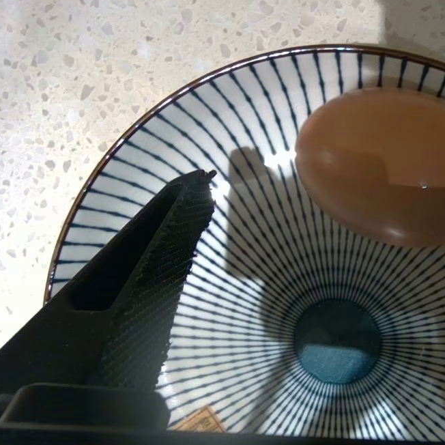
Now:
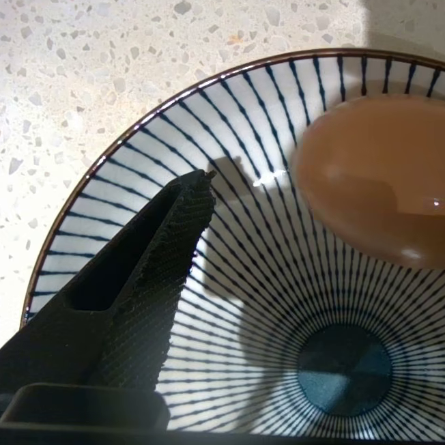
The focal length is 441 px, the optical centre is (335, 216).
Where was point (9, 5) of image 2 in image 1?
out of view
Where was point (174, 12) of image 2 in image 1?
out of view
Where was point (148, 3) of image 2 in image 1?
out of view
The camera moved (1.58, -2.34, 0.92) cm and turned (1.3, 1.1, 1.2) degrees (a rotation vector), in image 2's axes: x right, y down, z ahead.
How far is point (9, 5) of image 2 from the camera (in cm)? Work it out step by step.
Same point in image 1: out of view, so can't triangulate
Depth ~ 15.0 cm
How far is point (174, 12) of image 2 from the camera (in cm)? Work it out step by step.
Same point in image 1: out of view, so can't triangulate
Depth ~ 14.8 cm
